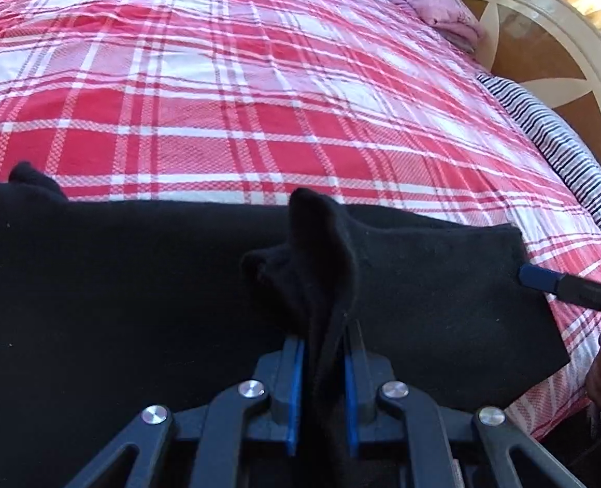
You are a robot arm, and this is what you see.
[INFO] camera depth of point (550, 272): 18 cm
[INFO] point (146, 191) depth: 14 cm
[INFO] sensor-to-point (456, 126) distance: 38 cm
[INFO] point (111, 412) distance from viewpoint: 9 cm
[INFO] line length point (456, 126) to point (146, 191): 40 cm
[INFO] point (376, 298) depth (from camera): 15 cm
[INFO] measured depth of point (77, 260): 10 cm
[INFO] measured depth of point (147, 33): 21 cm
